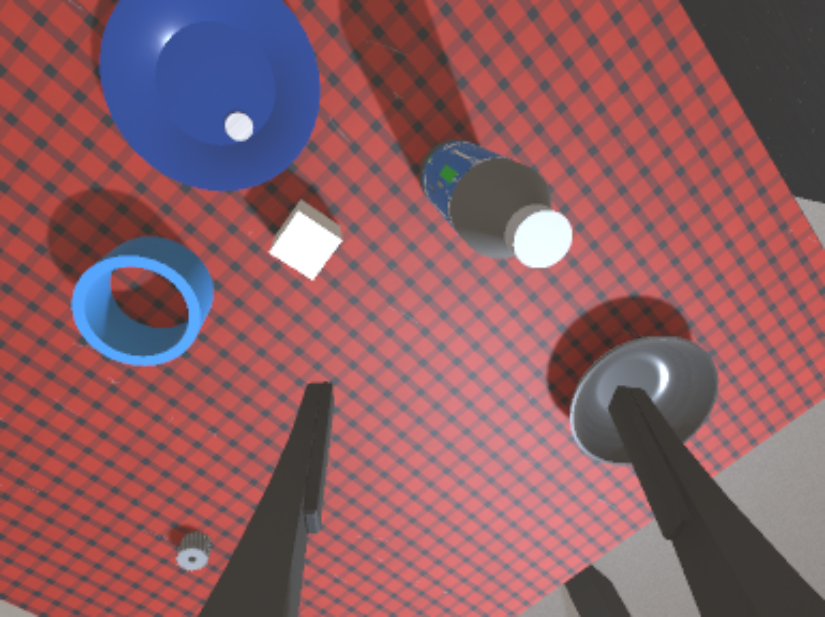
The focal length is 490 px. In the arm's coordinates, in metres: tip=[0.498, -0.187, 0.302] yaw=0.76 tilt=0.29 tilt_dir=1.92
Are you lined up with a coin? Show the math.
Coin: at (238, 127)
Where the gripper would land: (365, 168)
Offset right in the image: about -0.098 m
Offset up in the image: about 0.033 m
Image right, in the arm's axes = (cos(yaw), sin(yaw)) = (cos(0.76), sin(0.76)) = (0.725, 0.689)
Image up, in the arm's axes = (-sin(yaw), cos(yaw)) = (-0.689, 0.725)
Move = offset right * image right + offset up * image up = -0.098 * (0.725, 0.689) + 0.033 * (-0.689, 0.725) = (-0.094, -0.044) m
Goal = tip + move = (0.498, -0.187) + (-0.094, -0.044) = (0.404, -0.231) m
Distance to move = sqrt((-0.094)^2 + (-0.044)^2) = 0.104 m
Lined up (within 0.02 m)? 0.104 >= 0.02, so no
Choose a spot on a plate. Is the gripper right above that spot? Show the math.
Plate: at (206, 73)
Where the gripper would land: (365, 168)
Offset right in the image: about -0.118 m
Offset up in the image: about 0.071 m
Image right, in the arm's axes = (cos(yaw), sin(yaw)) = (cos(0.76), sin(0.76)) = (0.725, 0.689)
Image up, in the arm's axes = (-sin(yaw), cos(yaw)) = (-0.689, 0.725)
Move = offset right * image right + offset up * image up = -0.118 * (0.725, 0.689) + 0.071 * (-0.689, 0.725) = (-0.134, -0.030) m
Goal = tip + move = (0.498, -0.187) + (-0.134, -0.030) = (0.364, -0.217) m
Distance to move = sqrt((-0.134)^2 + (-0.030)^2) = 0.137 m
Lined up (within 0.02 m)? 0.137 >= 0.02, so no
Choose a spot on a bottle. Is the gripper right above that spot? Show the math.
Bottle: at (496, 204)
Where the gripper would land: (365, 168)
Offset right in the image: about 0.059 m
Offset up in the image: about 0.004 m
Image right, in the arm's axes = (cos(yaw), sin(yaw)) = (cos(0.76), sin(0.76)) = (0.725, 0.689)
Image up, in the arm's axes = (-sin(yaw), cos(yaw)) = (-0.689, 0.725)
Move = offset right * image right + offset up * image up = 0.059 * (0.725, 0.689) + 0.004 * (-0.689, 0.725) = (0.040, 0.044) m
Goal = tip + move = (0.498, -0.187) + (0.040, 0.044) = (0.538, -0.143) m
Distance to move = sqrt(0.040^2 + 0.044^2) = 0.059 m
Lined up (within 0.02 m)? 0.059 >= 0.02, so no
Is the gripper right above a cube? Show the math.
Cube: at (307, 241)
Where the gripper would land: (365, 168)
Offset right in the image: about -0.049 m
Offset up in the image: about -0.049 m
Image right, in the arm's axes = (cos(yaw), sin(yaw)) = (cos(0.76), sin(0.76)) = (0.725, 0.689)
Image up, in the arm's axes = (-sin(yaw), cos(yaw)) = (-0.689, 0.725)
Move = offset right * image right + offset up * image up = -0.049 * (0.725, 0.689) + (-0.049) * (-0.689, 0.725) = (-0.002, -0.069) m
Goal = tip + move = (0.498, -0.187) + (-0.002, -0.069) = (0.496, -0.256) m
Distance to move = sqrt((-0.002)^2 + (-0.069)^2) = 0.069 m
Lined up (within 0.02 m)? 0.069 >= 0.02, so no
